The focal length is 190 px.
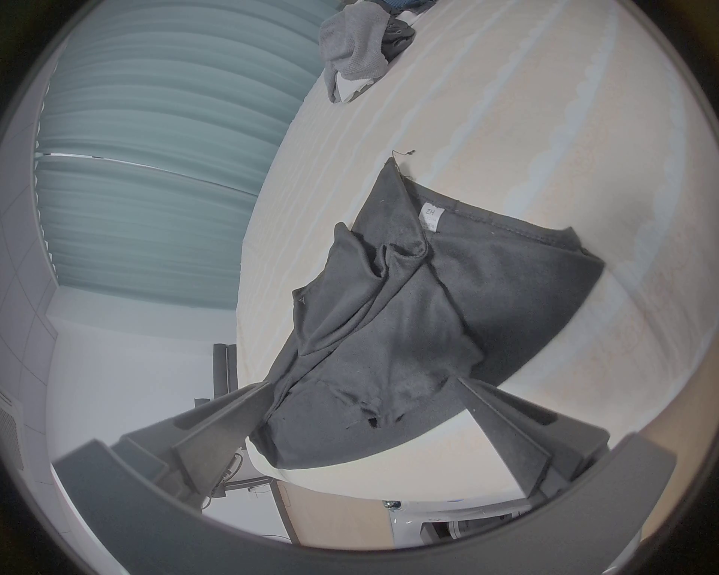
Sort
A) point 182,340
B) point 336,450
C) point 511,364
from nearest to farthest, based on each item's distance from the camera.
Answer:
1. point 511,364
2. point 336,450
3. point 182,340

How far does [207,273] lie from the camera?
5.622 feet

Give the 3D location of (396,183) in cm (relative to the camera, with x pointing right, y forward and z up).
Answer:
(3.2, 15.2, 8.9)

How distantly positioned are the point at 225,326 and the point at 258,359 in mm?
2143

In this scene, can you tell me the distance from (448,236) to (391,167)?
89 mm

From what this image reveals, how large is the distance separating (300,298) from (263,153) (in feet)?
4.78

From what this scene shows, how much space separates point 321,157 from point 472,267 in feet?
1.23

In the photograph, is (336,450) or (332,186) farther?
(332,186)

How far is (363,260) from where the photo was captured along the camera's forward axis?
162mm

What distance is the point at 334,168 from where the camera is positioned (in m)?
0.28

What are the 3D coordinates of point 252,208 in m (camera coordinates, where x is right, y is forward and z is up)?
(-0.887, 1.425, 0.661)

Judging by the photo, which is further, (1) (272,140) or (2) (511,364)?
(1) (272,140)

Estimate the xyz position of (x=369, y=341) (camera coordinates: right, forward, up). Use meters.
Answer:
(0.008, 0.155, -0.043)

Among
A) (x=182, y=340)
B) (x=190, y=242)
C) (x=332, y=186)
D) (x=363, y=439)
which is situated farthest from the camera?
(x=182, y=340)

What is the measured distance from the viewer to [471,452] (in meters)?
0.09

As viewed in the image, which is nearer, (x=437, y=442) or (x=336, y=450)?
(x=437, y=442)

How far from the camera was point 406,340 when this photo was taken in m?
0.13

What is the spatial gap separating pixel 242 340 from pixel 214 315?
6.252 ft

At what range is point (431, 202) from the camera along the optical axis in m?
0.14

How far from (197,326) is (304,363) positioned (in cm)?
248.8

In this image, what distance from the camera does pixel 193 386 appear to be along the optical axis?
154.1 cm

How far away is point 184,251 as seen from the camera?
1.42m

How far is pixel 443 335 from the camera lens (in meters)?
0.11
